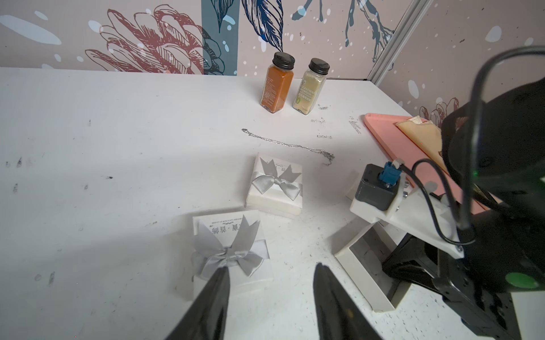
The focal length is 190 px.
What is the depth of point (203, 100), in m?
0.397
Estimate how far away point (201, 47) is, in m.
0.449
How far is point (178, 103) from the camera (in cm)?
37.1
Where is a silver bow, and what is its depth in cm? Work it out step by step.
Location: (267, 180)
Edge pixels: (261, 175), (301, 186)
Size in pixels = sqrt((301 - 261)**2 + (186 - 175)**2) = 41 px
Real size ~ 6.0 cm
Depth = focal length * real size / size in pixels = 190 * 6.0 / 41 = 27.8 cm
